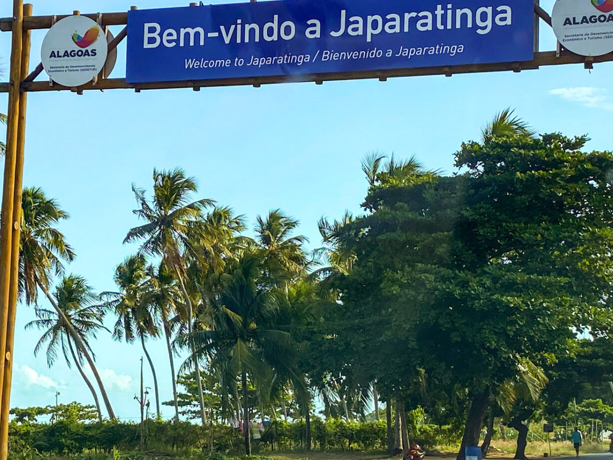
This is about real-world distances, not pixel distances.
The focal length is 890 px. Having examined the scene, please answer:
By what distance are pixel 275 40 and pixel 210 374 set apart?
35.6 meters

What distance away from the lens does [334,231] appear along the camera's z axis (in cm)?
3320

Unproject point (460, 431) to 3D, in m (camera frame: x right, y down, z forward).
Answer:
(8.23, 10.73, 47.89)

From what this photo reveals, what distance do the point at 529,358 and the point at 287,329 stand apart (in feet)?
44.2

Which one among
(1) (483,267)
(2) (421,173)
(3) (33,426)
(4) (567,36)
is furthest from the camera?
(3) (33,426)

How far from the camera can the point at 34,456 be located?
23320mm

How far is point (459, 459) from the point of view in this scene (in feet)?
99.7

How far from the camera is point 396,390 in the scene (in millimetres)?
28172

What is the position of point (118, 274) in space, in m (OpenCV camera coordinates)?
(-11.00, 2.62, 51.59)

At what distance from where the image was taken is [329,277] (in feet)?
110

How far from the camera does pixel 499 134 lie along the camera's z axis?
3240cm

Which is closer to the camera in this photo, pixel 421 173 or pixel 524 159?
pixel 524 159

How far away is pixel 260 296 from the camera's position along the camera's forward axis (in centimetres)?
3804

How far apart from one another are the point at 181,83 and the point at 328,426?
3735cm

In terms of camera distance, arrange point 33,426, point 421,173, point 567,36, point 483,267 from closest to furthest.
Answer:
1. point 567,36
2. point 483,267
3. point 421,173
4. point 33,426

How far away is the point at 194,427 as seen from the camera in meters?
40.1

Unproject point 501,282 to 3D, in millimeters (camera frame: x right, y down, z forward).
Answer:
(5395, 1453, 24945)

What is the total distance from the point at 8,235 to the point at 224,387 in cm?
2752

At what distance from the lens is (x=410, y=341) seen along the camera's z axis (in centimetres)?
2598

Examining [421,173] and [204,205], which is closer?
[421,173]

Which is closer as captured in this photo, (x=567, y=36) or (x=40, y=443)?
(x=567, y=36)

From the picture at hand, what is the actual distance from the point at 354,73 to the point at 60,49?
364cm

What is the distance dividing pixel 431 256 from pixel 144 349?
102ft
